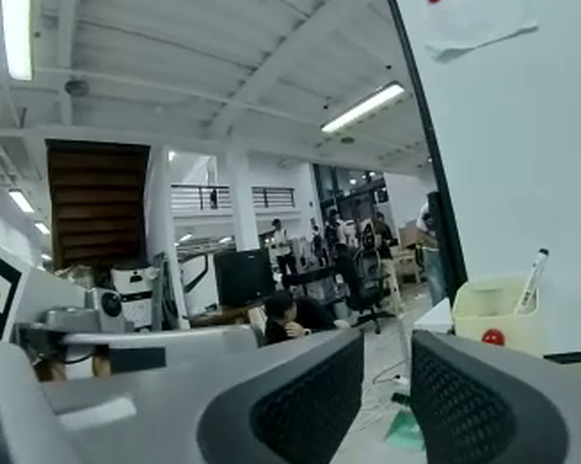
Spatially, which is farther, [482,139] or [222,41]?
[222,41]

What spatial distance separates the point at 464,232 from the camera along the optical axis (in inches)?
14.62

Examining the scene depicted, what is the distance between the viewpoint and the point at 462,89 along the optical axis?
1.132ft

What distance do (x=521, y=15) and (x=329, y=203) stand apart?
355.4cm

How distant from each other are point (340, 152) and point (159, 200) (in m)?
2.35

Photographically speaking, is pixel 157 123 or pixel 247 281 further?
pixel 157 123

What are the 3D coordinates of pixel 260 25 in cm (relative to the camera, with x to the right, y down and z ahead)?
(-34.5, -155.8, 183.6)

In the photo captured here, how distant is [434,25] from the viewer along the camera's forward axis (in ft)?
1.20

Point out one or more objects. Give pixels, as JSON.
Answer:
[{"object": "bin", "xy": [496, 315]}]

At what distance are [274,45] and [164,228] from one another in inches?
84.98

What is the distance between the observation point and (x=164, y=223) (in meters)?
3.06

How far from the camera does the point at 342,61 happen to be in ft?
7.52

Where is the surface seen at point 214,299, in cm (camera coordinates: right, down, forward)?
(-92.9, 79.6, 335.4)

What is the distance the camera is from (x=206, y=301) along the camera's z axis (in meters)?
3.32

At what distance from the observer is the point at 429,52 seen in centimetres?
38.3

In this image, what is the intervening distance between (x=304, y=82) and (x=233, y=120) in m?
0.87

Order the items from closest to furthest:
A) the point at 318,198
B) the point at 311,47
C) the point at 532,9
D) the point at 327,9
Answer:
the point at 532,9 < the point at 327,9 < the point at 311,47 < the point at 318,198

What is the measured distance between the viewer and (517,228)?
30.1cm
